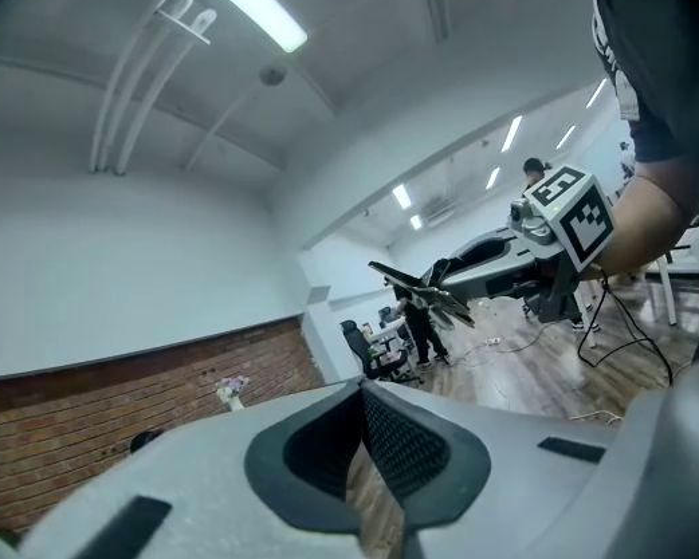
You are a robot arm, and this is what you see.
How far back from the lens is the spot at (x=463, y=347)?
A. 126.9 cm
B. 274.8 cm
B. 274.8 cm
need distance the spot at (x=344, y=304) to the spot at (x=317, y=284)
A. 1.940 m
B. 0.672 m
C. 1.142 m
C. 1.142 m
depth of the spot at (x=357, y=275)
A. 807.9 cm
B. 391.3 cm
B. 391.3 cm
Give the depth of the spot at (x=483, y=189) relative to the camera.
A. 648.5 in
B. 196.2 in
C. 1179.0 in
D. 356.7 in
B. 196.2 in
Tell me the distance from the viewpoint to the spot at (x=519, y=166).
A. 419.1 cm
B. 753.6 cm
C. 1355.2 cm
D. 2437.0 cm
A. 419.1 cm
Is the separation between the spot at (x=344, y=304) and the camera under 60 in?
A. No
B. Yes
A. No
